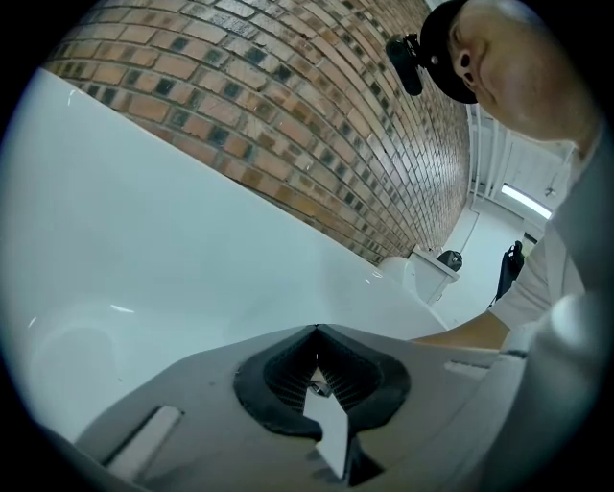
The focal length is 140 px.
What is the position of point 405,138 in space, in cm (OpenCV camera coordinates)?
(45.6, -51.0, 52.3)

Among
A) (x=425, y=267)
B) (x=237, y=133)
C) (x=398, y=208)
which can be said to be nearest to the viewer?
(x=237, y=133)

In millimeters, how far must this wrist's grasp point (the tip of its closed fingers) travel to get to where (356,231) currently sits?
621

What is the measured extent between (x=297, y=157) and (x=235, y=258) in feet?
1.11

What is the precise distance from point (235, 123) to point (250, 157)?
0.309 ft

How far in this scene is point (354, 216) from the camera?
0.62 metres

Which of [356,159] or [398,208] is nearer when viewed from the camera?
[356,159]

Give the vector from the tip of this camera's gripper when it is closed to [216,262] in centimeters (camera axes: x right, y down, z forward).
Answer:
(-25.3, -0.8, 23.0)

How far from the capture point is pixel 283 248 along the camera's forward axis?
0.44 m

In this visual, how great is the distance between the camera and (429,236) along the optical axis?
1.36 metres

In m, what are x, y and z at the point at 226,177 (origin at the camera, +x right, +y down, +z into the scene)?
(-0.205, -0.169, 0.311)

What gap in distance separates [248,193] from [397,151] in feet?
2.20

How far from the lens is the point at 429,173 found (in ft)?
2.50

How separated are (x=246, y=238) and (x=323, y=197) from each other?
11.72 inches

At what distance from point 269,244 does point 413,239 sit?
124.4 cm

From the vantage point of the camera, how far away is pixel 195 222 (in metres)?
0.28

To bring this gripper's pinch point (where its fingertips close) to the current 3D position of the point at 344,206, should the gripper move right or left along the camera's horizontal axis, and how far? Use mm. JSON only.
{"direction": "right", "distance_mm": 134}

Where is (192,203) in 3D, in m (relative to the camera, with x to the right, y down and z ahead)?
(-0.263, -0.095, 0.265)

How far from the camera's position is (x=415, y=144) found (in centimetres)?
57.2

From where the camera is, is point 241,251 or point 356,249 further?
point 356,249

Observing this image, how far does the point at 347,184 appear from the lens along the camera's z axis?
516mm

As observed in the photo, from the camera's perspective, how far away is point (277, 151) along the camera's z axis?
351mm

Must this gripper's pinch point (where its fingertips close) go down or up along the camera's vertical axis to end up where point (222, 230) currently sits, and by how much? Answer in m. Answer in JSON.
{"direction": "up", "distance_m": 0.091}

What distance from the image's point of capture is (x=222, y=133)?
26.5 cm

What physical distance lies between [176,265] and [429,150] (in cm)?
129.9

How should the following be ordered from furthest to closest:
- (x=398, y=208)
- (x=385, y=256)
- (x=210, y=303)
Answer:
(x=385, y=256)
(x=398, y=208)
(x=210, y=303)

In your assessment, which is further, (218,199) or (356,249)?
(356,249)
